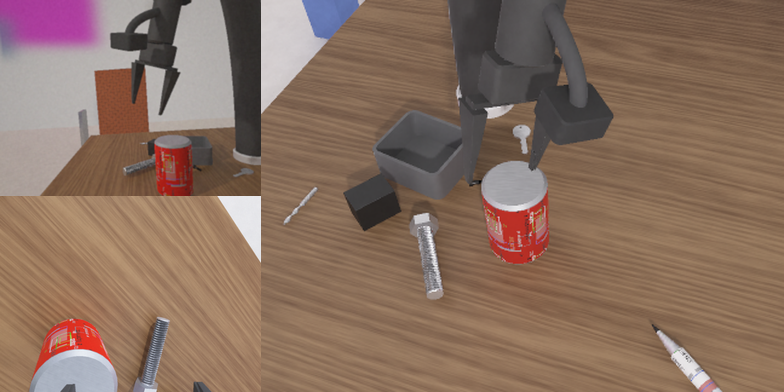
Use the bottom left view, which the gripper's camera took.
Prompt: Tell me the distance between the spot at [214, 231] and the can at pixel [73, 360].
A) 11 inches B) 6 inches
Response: A

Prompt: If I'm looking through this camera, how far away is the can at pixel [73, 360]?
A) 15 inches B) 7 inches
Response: B

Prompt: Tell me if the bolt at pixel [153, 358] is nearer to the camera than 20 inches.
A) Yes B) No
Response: A

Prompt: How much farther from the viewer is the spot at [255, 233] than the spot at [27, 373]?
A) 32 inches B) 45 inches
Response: B

